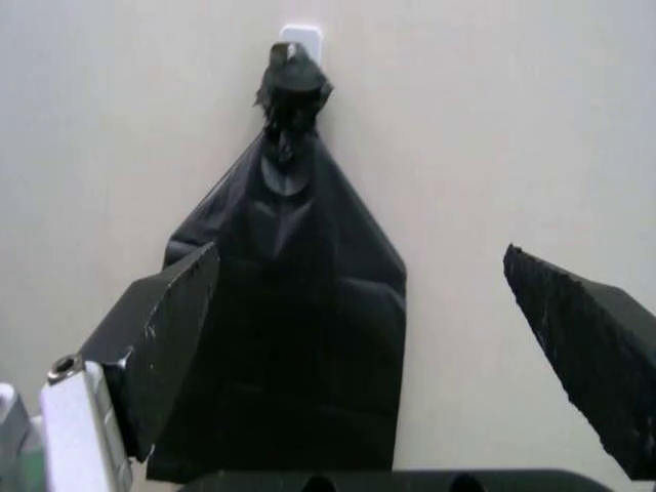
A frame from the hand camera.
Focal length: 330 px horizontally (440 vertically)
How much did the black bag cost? I can't tell the bag's price from the photo.
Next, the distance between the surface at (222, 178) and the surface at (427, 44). Best guess: 0.263m.
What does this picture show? A black plastic bag hangs from a white hook on a pale surface, with the dark fingers of a gripper on either side.
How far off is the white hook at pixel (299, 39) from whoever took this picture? The white hook at pixel (299, 39) sits about 0.381m away.
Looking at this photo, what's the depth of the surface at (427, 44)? It's about 0.362m away.
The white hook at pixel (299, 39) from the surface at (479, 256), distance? About 0.275m, straight-line.
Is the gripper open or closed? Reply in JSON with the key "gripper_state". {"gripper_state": "open"}
